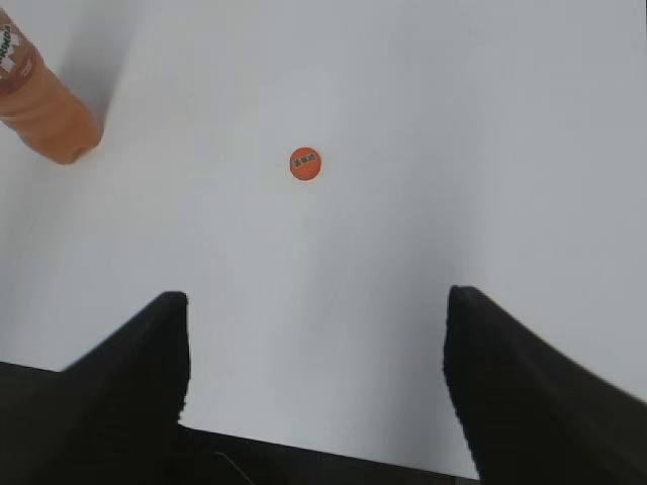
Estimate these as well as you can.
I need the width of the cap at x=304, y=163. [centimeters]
Somewhere near 2.9 cm.
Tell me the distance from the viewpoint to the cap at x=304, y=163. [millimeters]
458 mm.
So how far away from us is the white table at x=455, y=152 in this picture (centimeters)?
About 47.6 cm.
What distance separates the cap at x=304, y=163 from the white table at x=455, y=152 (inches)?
Just about 5.7 in.
